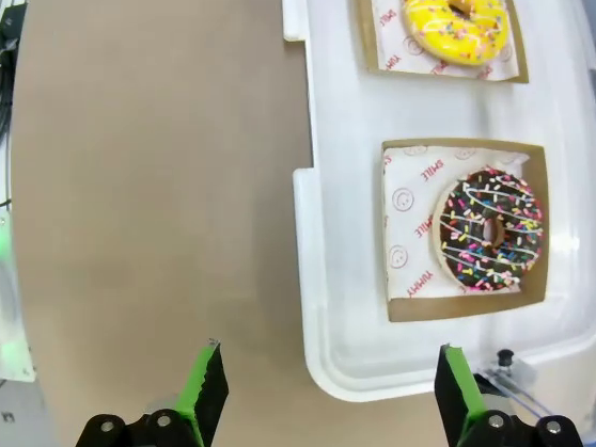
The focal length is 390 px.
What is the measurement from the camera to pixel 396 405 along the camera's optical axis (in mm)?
307

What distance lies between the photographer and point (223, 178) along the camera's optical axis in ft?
0.96

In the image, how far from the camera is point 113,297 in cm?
29.1

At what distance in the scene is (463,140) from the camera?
26.5cm

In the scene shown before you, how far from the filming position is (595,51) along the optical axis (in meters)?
0.28

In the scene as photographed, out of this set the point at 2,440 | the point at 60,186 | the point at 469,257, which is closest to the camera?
the point at 469,257

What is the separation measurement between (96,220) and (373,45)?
261 millimetres

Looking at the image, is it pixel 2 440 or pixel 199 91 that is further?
pixel 2 440

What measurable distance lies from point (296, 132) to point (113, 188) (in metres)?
0.15

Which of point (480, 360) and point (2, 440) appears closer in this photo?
point (480, 360)

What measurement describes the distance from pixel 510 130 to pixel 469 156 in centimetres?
5.3

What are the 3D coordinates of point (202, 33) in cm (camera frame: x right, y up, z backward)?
(-7.9, 15.6, -28.6)

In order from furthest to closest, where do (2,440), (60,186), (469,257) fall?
(2,440) → (60,186) → (469,257)

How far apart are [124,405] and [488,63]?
42.8 centimetres

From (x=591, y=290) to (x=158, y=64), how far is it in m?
0.45

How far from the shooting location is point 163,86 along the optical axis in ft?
0.94

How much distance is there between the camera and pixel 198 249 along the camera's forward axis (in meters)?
0.29

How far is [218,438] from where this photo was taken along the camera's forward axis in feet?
0.98

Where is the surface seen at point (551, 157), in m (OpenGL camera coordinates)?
(0.230, 0.064, -0.297)

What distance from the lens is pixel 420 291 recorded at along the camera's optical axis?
0.29 m

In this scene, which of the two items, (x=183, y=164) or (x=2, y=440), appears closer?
(x=183, y=164)

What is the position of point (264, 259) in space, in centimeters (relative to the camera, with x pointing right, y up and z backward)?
(-2.6, -2.8, -29.6)

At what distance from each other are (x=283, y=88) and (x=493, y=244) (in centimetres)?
20.1
